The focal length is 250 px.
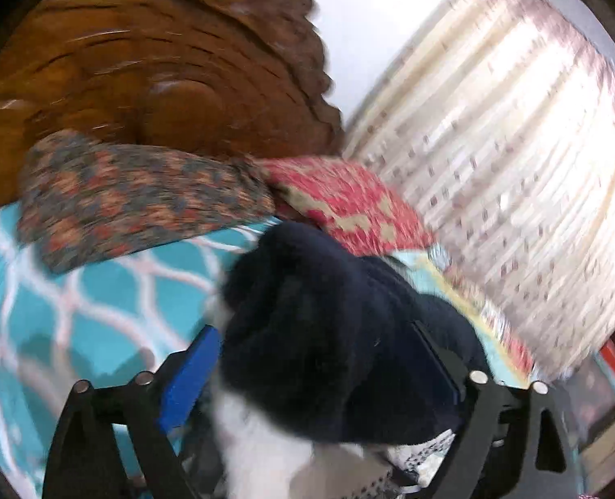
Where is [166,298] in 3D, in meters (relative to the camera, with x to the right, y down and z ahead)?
(-0.143, 0.048, 0.221)

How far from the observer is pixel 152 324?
0.189m

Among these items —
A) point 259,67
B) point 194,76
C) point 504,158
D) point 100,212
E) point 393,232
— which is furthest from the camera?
point 504,158

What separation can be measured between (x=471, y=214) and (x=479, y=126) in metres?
0.483

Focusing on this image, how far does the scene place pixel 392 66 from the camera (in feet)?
3.421

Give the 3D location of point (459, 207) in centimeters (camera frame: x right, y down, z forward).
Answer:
(77.6, -22.2, 109.4)

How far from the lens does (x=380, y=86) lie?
107.8cm

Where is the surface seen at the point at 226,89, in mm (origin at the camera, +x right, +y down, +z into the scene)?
(-179, -354, 449)

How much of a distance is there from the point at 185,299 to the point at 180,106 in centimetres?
38.6

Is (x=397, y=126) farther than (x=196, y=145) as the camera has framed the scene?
Yes

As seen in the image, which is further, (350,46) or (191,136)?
(350,46)

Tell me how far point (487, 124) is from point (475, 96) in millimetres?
168

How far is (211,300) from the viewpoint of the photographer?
0.833 ft

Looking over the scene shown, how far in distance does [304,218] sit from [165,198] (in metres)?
0.327

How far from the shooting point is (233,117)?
1.749 ft

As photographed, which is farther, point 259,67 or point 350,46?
point 350,46

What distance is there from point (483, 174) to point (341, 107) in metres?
0.792

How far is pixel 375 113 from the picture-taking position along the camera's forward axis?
112.8 centimetres

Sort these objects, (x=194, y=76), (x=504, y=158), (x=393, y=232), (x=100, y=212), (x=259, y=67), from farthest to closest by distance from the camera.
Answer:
(x=504, y=158) > (x=393, y=232) > (x=259, y=67) > (x=194, y=76) > (x=100, y=212)

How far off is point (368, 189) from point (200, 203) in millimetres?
454

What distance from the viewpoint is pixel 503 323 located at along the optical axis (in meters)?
0.675

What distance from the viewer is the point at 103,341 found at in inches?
5.60

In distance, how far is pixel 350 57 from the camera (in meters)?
0.784
